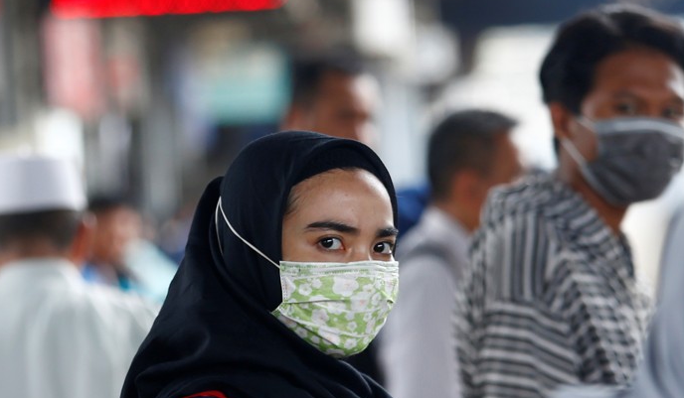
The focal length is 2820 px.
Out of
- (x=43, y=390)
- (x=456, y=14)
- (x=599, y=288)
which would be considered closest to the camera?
(x=599, y=288)

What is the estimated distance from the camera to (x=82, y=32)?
2472 cm

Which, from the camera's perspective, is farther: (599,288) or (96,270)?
(96,270)

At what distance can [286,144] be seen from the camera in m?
3.82

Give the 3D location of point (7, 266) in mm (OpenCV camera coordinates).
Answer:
(-818, 165, 6870)

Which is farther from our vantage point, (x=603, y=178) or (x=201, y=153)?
(x=201, y=153)

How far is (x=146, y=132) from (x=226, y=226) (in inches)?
1182

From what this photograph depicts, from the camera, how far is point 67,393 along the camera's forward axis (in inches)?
247

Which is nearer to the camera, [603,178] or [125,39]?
[603,178]

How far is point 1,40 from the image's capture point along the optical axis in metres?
20.1

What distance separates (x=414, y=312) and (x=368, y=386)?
12.2 ft

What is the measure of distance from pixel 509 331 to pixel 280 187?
1.61 m

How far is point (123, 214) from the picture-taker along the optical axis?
15.1m

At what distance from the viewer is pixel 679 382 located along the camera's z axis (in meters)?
2.60

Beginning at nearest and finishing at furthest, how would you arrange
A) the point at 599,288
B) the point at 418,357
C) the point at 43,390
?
the point at 599,288 < the point at 43,390 < the point at 418,357

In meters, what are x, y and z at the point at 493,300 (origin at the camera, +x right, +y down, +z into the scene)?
(0.29, 0.19, 5.39)

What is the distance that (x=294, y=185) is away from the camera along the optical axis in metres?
3.80

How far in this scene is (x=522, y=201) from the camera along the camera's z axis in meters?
5.57

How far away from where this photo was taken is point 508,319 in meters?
5.31

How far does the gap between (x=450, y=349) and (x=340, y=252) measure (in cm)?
365

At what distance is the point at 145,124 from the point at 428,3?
22.0ft

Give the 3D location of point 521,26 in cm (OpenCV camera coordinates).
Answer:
(251, -242, 3946)

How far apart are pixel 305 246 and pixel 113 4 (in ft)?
50.8
